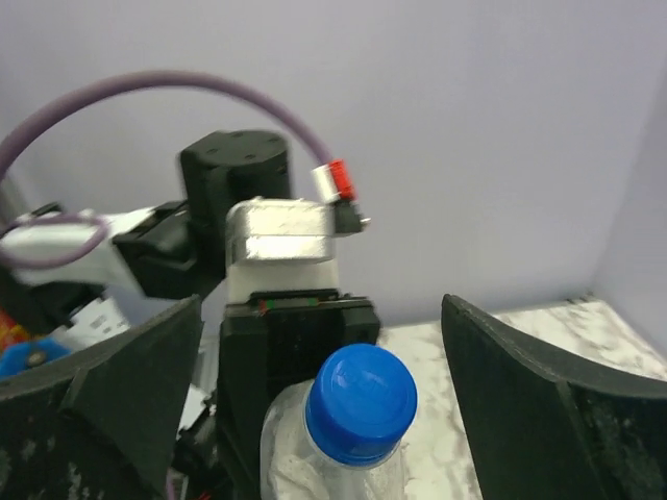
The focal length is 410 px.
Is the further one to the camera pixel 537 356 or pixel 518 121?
pixel 518 121

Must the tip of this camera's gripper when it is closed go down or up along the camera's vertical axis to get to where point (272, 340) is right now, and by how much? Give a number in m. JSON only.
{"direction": "down", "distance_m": 0.026}

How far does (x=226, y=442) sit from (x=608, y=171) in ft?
2.628

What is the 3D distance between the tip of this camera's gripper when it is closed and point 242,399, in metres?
0.081

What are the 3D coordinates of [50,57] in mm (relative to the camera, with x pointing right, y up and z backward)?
(-380, 259, -536)

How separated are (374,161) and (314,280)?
19.03 inches

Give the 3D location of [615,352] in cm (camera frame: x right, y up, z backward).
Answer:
(51.3, -18.3, -74.3)

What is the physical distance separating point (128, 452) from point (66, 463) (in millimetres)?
23

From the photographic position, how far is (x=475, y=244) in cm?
79.0

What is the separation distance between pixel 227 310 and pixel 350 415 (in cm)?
10.9

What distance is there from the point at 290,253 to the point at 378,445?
83 mm

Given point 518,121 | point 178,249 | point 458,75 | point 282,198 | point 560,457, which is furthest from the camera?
point 518,121

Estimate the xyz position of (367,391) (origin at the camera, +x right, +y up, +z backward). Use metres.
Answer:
(0.009, -0.040, -0.117)

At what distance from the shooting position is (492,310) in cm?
89.0

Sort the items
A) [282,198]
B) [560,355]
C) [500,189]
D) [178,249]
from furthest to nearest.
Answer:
[500,189] > [178,249] > [282,198] > [560,355]

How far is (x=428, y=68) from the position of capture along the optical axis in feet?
1.969

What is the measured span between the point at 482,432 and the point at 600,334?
831mm

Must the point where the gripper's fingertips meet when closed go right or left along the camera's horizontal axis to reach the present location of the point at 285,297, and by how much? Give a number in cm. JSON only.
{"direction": "left", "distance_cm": 2.1}

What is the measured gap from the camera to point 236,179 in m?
0.236

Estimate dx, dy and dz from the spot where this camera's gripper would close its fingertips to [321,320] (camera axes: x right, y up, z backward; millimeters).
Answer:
(-2, -16, -66)

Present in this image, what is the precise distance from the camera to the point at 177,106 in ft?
1.934

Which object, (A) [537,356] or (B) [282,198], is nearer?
(A) [537,356]

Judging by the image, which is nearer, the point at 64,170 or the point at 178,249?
the point at 178,249

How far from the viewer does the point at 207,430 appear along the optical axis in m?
0.515

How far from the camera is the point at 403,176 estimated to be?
0.691 m

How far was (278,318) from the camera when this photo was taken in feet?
0.676

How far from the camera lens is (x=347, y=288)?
31.75 inches
